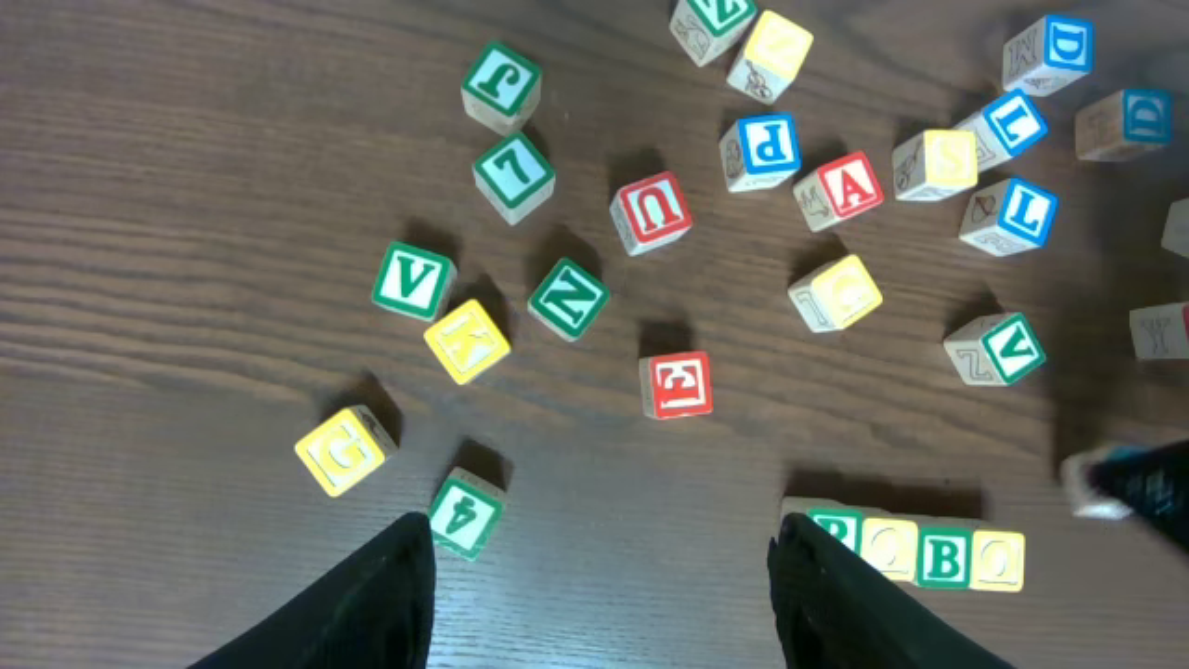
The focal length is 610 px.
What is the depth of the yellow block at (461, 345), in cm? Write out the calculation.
Actual size ≈ 3.0 cm
Edges: (440, 361), (493, 323)
Size in the image = √((493 - 440)² + (361 - 323)²) = 65 px
Depth = focal length · actual size / size in the image = 610 · 3.0 / 65 = 28.2 cm
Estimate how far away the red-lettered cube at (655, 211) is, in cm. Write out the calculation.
Actual size ≈ 3.6 cm
Edges: (617, 227), (684, 199)
Size in the image = √((684 - 617)² + (227 - 199)²) = 73 px
Depth = focal length · actual size / size in the image = 610 · 3.6 / 73 = 30.1 cm
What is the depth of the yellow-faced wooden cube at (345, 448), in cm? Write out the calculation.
Actual size ≈ 3.0 cm
Edges: (326, 422), (365, 474)
Size in the image = √((365 - 326)² + (474 - 422)²) = 65 px
Depth = focal length · actual size / size in the image = 610 · 3.0 / 65 = 28.2 cm
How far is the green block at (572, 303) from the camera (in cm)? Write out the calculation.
Actual size ≈ 3.0 cm
Edges: (543, 281), (593, 319)
Size in the image = √((593 - 543)² + (319 - 281)²) = 63 px
Depth = focal length · actual size / size in the image = 610 · 3.0 / 63 = 29.0 cm
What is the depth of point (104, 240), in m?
0.30
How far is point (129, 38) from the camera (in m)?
0.30
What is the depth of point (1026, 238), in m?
0.32
